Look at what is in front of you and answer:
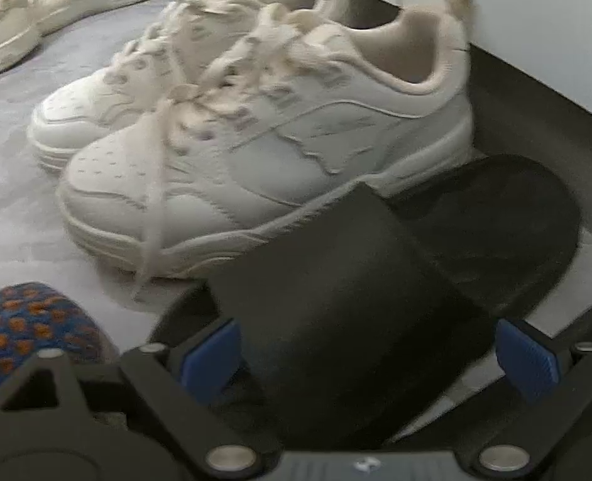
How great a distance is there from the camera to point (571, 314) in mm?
244

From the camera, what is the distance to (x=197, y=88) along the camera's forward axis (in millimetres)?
246

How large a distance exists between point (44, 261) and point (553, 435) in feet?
1.072

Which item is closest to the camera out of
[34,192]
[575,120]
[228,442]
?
[228,442]

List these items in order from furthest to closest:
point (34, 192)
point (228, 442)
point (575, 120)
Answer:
point (34, 192)
point (575, 120)
point (228, 442)

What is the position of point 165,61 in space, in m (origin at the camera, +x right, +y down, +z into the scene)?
(-0.089, -0.115, 0.285)

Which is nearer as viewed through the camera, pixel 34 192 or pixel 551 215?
pixel 551 215

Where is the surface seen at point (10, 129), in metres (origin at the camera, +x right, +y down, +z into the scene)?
(-0.301, -0.108, 0.413)

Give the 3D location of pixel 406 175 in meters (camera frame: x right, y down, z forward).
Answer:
(0.063, -0.038, 0.263)

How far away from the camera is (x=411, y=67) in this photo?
0.259 metres

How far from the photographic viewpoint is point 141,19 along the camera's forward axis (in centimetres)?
54.8

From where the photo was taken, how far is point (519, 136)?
0.268 m

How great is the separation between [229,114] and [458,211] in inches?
5.46

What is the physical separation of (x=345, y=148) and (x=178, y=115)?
0.312 feet

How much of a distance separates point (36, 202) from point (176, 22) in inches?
7.20

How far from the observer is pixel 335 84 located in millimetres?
221

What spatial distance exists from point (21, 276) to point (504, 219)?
12.68 inches

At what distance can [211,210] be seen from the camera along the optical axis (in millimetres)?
241

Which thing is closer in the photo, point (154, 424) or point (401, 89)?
point (154, 424)

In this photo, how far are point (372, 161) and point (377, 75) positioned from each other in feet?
0.158

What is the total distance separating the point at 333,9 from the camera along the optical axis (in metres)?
0.310

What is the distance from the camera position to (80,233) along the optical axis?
0.247 m
